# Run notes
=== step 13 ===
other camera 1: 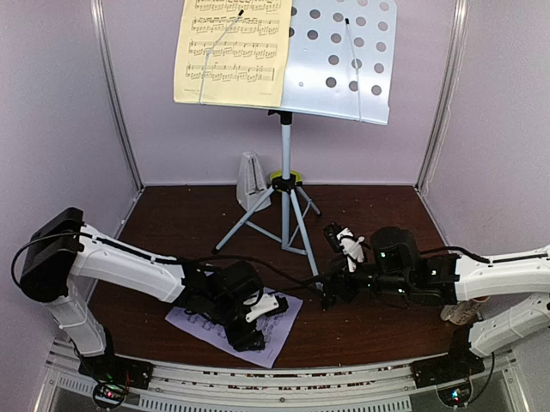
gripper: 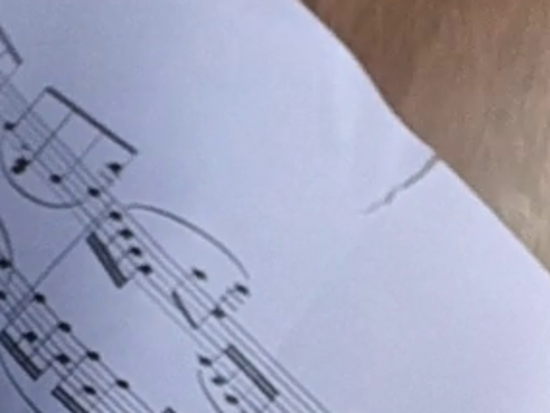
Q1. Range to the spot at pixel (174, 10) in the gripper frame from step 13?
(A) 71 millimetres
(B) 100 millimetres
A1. (B)

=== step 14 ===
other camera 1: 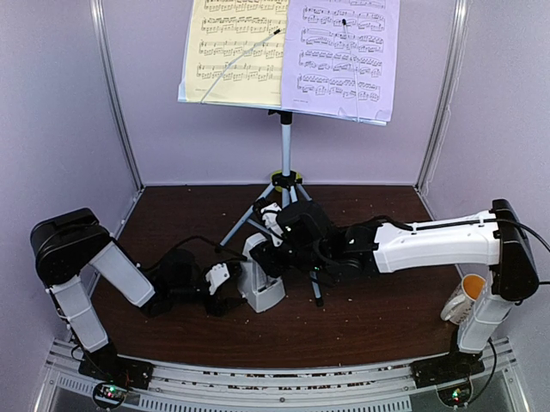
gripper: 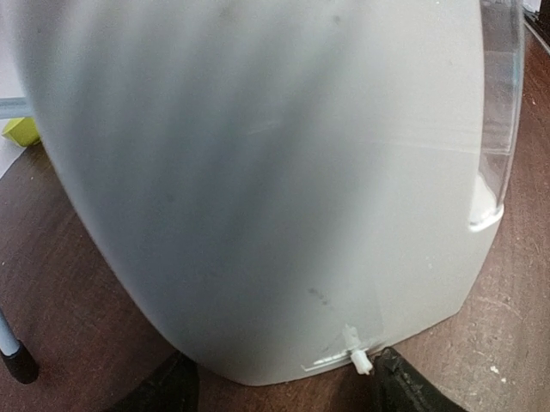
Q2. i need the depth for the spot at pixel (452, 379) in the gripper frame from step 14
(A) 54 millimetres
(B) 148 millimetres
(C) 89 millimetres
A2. (C)

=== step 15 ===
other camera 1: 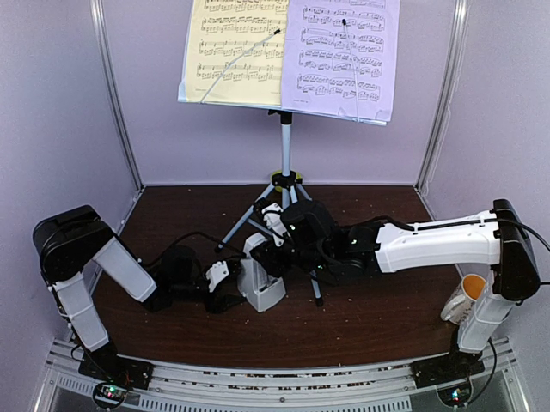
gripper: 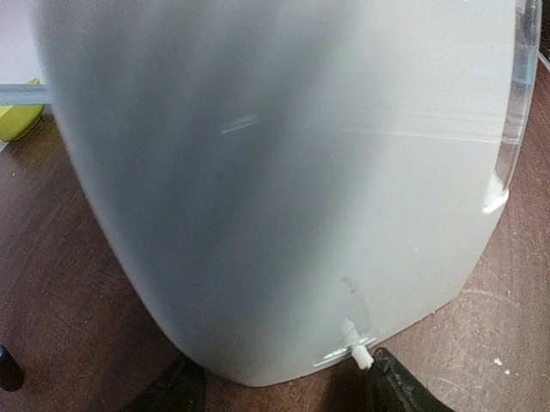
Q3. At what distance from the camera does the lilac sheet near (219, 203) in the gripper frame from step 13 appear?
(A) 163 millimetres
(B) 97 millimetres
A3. (B)

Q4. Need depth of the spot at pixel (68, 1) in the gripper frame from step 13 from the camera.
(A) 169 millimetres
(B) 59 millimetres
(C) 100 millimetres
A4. (C)

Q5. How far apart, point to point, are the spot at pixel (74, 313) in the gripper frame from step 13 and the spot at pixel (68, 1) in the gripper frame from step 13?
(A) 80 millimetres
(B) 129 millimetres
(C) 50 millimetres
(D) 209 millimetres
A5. (C)

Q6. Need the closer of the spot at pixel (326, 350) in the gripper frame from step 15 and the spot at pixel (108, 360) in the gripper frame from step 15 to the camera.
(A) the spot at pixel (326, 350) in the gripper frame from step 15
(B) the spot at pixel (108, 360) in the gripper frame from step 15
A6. (A)

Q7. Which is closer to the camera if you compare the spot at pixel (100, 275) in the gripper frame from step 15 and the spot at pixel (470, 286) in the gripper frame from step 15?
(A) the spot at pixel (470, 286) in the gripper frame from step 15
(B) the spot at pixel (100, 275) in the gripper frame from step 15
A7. (A)

